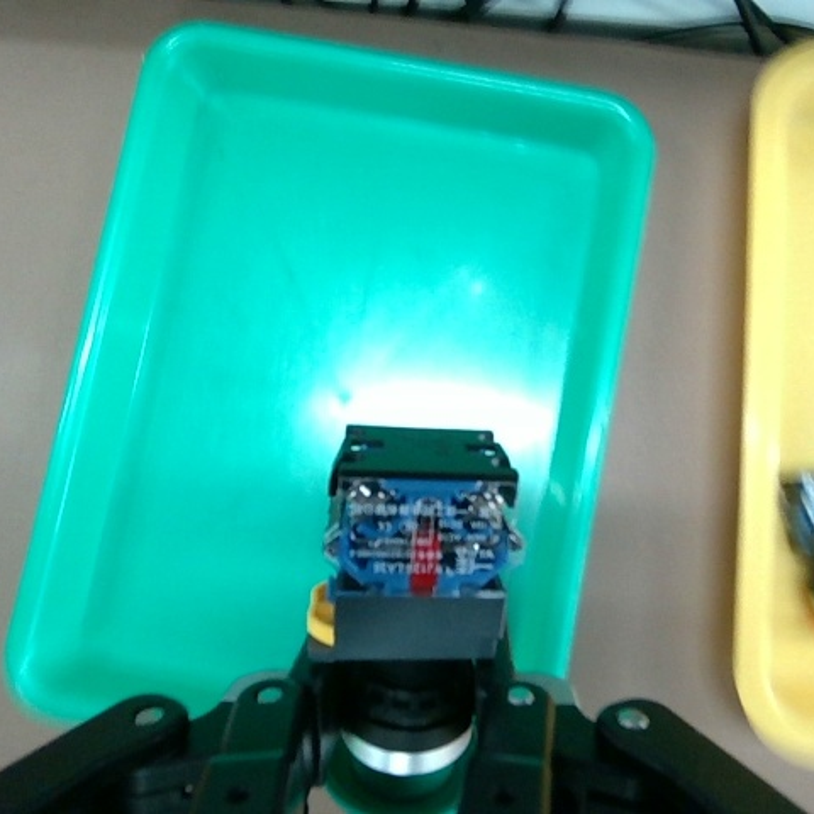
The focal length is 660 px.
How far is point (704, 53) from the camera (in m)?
0.34
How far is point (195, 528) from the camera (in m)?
0.32
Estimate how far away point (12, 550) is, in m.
0.32
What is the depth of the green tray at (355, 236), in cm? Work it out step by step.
True size: about 25.1 cm
Opposite edges: (76, 360), (602, 451)
Size in the image = sqrt((602 - 76)^2 + (451 - 360)^2) = 534 px
Depth = focal length * true size / size in the image = 660 * 25.1 / 534 = 31.0 cm
